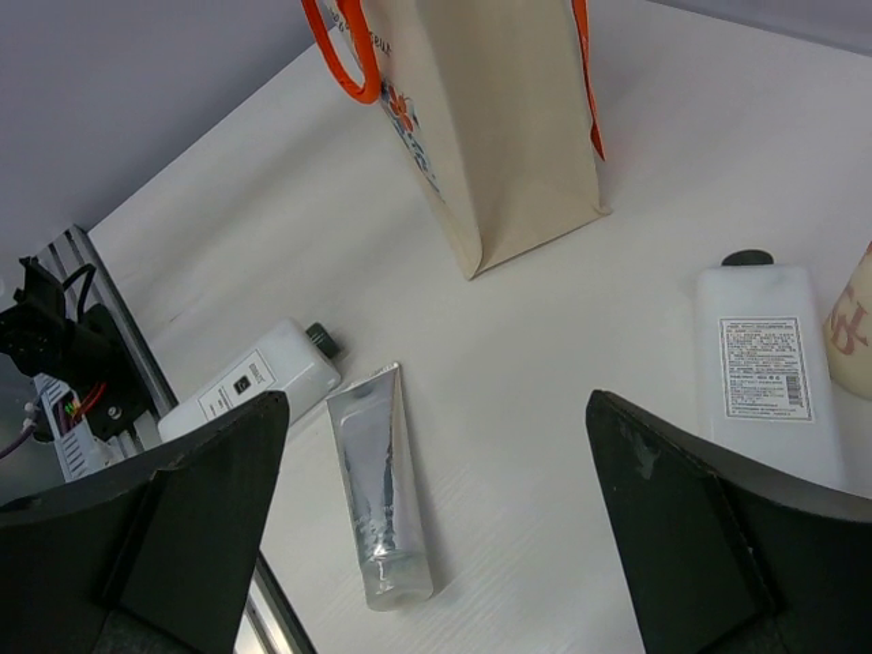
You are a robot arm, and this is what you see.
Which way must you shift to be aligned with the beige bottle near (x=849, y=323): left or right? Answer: Hmm, right.
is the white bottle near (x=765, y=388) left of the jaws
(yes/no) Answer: no
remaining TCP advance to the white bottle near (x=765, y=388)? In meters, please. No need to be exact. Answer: About 0.11 meters.
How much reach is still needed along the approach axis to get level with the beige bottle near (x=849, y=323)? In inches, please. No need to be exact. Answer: About 5 inches, forward only.
